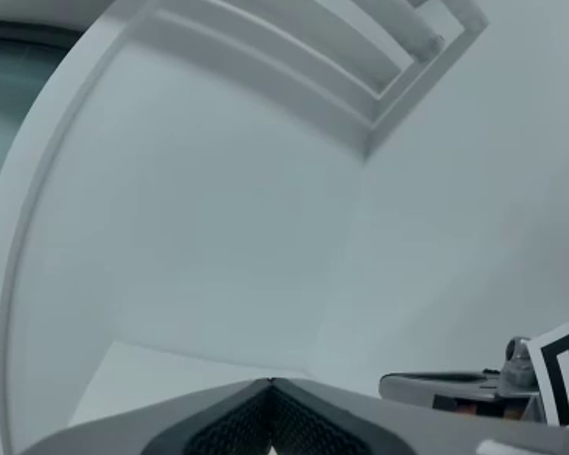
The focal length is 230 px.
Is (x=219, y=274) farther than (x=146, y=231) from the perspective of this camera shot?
Yes

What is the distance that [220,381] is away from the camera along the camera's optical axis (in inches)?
19.10

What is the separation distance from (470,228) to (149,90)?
91.5 centimetres

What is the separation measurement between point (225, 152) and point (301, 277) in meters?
0.457

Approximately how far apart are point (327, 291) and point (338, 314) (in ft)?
0.335

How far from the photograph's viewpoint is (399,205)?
689 mm

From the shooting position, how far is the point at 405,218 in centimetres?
65.0

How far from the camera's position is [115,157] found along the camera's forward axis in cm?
54.6

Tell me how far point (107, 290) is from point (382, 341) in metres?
0.737

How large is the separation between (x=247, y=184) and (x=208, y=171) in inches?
4.70

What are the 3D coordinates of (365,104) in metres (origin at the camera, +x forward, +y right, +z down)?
(0.956, 0.343, -0.538)

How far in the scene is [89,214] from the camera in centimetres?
50.5

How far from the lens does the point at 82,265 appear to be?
0.484 metres

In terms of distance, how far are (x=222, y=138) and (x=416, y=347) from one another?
2.490 feet

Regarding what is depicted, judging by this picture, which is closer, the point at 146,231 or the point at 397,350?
the point at 397,350

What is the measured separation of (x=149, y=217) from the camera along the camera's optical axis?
1.882 feet

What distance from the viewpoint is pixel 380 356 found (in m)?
0.516

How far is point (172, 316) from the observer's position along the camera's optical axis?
570mm

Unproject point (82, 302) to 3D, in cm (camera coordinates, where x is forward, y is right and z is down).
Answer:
(47.1, -52.8, 17.6)

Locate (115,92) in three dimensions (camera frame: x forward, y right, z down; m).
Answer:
(0.553, -0.471, -0.409)
